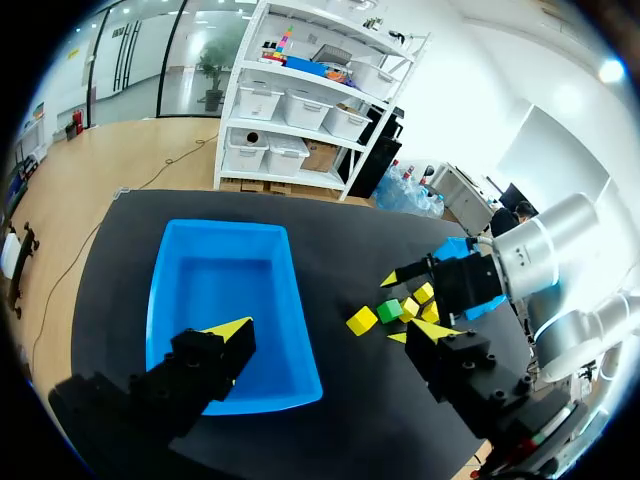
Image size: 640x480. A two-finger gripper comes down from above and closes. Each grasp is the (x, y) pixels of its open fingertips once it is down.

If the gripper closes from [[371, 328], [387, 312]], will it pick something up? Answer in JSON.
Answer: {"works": false, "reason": "finger_hits_object"}

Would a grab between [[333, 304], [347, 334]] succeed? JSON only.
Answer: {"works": false, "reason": "slips"}

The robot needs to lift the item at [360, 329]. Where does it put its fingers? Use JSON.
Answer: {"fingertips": [[348, 313], [368, 334]]}

